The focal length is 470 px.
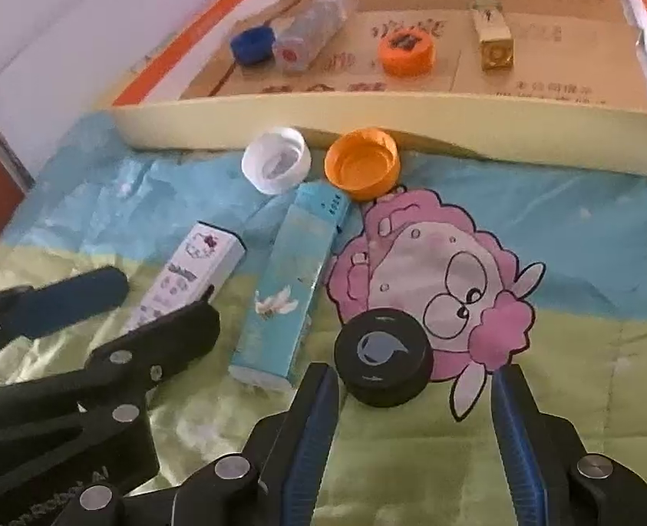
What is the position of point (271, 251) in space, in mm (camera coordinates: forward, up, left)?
(175, 4, 19)

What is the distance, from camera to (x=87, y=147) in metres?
0.296

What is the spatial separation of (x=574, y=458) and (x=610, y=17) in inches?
11.13

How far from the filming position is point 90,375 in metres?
0.118

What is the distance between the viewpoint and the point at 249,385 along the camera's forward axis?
15.7 cm

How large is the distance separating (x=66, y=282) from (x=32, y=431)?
0.098m

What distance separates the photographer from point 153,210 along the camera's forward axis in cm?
22.8

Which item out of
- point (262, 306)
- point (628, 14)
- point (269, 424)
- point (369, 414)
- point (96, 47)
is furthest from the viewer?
point (96, 47)

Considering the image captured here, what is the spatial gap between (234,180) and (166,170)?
4.7 centimetres

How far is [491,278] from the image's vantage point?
154 millimetres

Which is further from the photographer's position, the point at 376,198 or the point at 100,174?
the point at 100,174

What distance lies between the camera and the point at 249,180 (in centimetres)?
22.0

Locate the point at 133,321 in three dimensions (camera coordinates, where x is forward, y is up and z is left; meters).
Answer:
(0.176, -0.023, 0.076)

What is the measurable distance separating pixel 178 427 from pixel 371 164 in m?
0.128

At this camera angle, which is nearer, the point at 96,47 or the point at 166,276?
the point at 166,276

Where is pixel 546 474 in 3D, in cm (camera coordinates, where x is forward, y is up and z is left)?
(7.1, -3.8, -3.7)

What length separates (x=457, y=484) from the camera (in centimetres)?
11.9

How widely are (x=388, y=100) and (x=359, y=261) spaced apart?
6.5 centimetres

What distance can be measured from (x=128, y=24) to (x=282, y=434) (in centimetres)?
40.7

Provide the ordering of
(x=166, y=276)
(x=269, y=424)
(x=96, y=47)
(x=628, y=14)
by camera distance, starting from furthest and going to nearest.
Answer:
1. (x=96, y=47)
2. (x=628, y=14)
3. (x=166, y=276)
4. (x=269, y=424)

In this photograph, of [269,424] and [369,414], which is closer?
[269,424]

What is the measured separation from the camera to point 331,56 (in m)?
0.268

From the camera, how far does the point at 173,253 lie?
206 mm
